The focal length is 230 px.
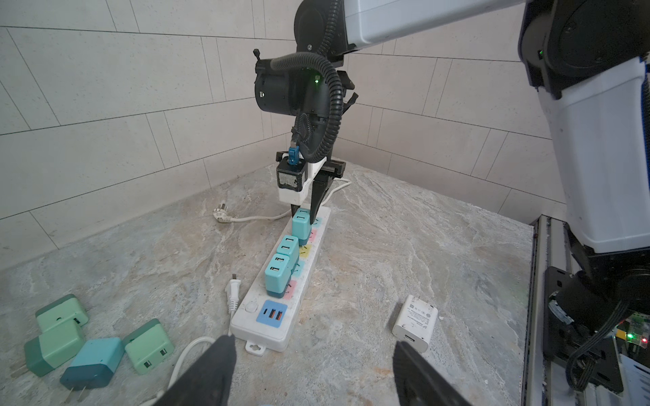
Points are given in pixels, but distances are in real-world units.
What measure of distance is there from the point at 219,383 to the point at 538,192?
2.533 feet

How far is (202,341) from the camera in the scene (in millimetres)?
294

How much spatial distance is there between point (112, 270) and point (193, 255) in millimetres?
128

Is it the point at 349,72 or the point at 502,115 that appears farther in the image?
the point at 349,72

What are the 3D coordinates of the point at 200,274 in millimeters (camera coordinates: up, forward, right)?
(-100, 393, -200)

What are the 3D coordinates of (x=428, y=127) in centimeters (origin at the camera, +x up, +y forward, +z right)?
(23.2, 66.2, 32.9)

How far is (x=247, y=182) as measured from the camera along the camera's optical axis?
65.3 centimetres

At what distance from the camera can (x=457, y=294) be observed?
0.380 m

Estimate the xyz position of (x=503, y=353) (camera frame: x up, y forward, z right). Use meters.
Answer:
(-0.179, 0.307, 0.254)

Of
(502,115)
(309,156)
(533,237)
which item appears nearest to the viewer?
(309,156)

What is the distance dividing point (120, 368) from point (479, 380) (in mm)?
442

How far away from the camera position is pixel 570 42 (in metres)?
0.206

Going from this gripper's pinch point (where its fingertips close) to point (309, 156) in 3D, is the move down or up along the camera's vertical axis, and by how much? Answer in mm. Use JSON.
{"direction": "up", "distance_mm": 113}

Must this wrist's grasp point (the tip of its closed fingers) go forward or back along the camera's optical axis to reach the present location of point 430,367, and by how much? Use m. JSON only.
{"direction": "back", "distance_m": 0.020}

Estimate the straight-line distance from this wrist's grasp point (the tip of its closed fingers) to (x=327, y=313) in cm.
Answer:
26.6

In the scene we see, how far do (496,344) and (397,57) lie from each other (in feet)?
2.186

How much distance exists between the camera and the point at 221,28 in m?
0.540

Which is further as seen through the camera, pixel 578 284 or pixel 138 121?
pixel 138 121

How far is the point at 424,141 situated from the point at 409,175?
4.36 inches

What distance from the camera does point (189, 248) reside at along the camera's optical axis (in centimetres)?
43.8

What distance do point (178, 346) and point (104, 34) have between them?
0.518 m

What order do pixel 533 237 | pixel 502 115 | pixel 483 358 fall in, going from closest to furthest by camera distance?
pixel 483 358, pixel 533 237, pixel 502 115

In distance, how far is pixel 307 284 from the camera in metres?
0.365

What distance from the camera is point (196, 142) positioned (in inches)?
23.18

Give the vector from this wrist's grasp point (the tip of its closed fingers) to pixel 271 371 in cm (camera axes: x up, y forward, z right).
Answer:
(-13.2, 18.3, -5.5)

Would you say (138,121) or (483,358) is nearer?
(483,358)

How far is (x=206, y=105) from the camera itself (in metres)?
0.575
